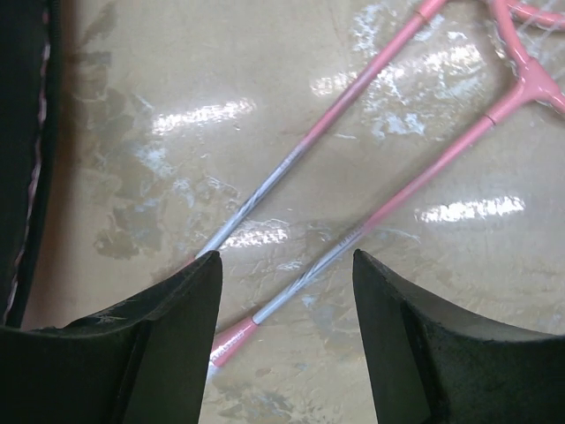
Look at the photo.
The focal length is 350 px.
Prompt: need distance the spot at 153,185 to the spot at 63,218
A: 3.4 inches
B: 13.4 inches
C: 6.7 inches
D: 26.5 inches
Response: A

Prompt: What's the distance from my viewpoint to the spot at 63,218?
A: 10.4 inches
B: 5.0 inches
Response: A

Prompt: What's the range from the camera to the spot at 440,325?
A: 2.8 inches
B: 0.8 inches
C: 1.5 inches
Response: A

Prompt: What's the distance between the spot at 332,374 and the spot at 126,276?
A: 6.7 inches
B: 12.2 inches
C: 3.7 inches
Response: A

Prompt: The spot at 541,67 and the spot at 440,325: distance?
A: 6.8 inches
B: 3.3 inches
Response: A

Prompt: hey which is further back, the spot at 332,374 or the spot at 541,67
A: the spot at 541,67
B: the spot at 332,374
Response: B

